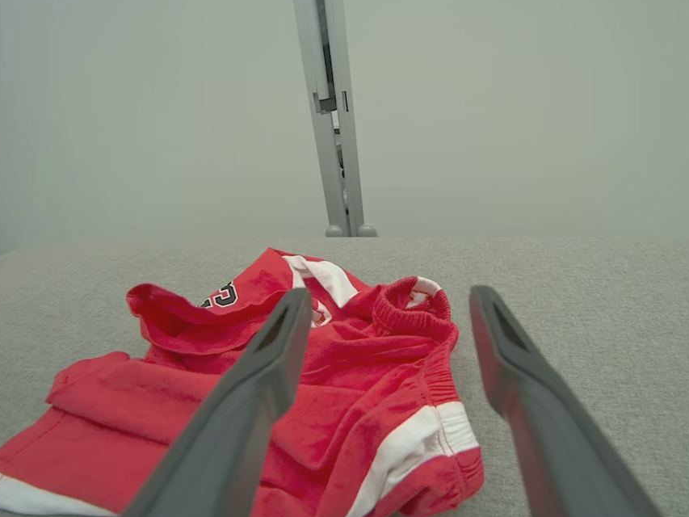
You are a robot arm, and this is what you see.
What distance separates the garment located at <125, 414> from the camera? 24.3 centimeters
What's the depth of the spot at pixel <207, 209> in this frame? 89.9 centimeters
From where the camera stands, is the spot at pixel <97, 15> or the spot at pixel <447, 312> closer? The spot at pixel <447, 312>
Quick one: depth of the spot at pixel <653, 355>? 25.2 centimeters
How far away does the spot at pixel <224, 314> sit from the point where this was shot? 29.0 centimeters
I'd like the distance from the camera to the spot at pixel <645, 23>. 56.3 centimeters
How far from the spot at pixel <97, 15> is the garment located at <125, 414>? 81.0 centimeters
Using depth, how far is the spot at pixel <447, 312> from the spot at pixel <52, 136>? 98.4 centimeters
